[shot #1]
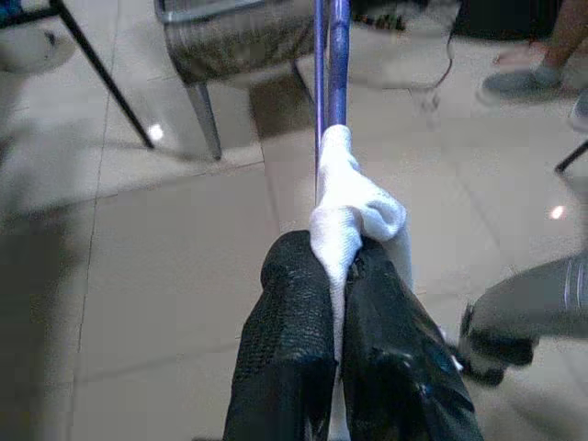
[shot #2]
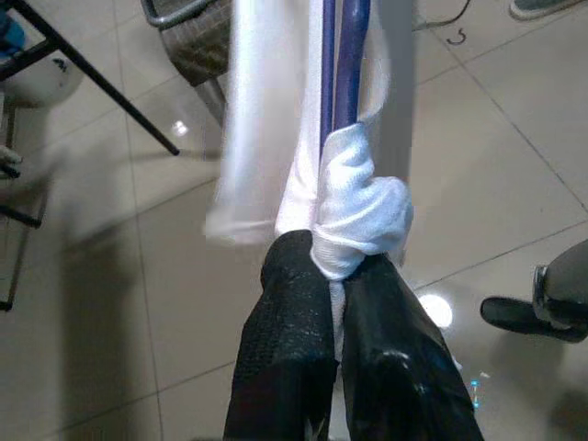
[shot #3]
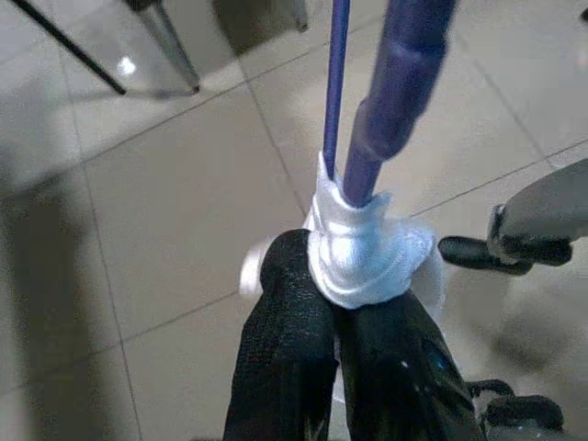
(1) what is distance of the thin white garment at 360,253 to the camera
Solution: Maybe 2.6 in.
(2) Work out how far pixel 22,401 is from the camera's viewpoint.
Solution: About 36.3 in.
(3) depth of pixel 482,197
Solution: Pixel 482,197 sits about 32.8 in away.
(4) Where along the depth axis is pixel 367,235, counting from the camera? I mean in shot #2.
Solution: It's roughly 2.7 in from the lens.
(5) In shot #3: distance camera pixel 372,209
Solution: About 2.6 in from the camera.
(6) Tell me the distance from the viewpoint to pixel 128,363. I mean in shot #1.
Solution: Roughly 35.0 in.
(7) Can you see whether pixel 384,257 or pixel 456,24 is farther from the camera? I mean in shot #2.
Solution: pixel 456,24
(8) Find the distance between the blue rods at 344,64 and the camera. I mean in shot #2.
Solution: It's roughly 3.1 in from the lens.
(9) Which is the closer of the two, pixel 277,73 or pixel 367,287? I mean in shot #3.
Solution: I'd say pixel 367,287.
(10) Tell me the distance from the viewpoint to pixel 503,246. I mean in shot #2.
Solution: I'd estimate 33.0 in.
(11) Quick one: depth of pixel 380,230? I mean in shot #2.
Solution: Its depth is about 2.8 in.
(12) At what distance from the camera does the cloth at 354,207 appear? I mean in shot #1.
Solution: It's roughly 3.1 in from the lens.
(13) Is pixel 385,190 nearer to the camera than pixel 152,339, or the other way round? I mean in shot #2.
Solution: Pixel 385,190 is closer to the camera.
